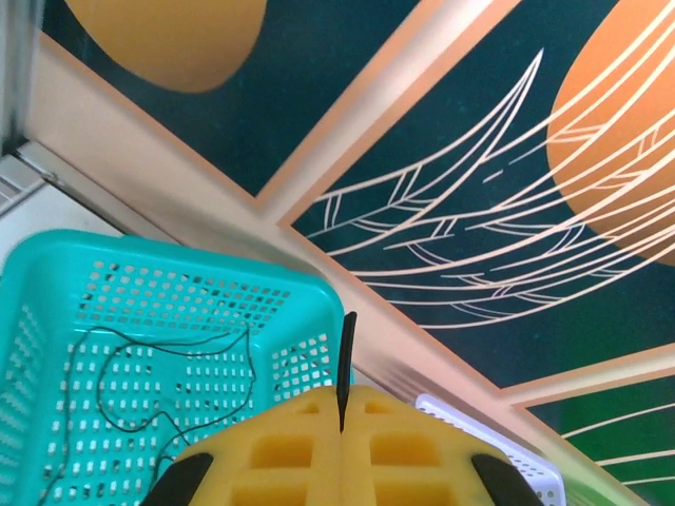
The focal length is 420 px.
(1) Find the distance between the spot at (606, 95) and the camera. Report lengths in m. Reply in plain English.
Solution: Along the camera's viewing axis, the spot at (606, 95) is 0.247 metres out.
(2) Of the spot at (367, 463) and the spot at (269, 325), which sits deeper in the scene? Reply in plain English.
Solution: Ranking the spot at (367, 463) and the spot at (269, 325) by depth, the farther comes out as the spot at (269, 325).
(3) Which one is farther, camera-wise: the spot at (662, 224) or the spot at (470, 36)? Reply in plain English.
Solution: Between the spot at (662, 224) and the spot at (470, 36), the more distant from the lens is the spot at (662, 224).
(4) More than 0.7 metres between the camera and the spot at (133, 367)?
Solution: No
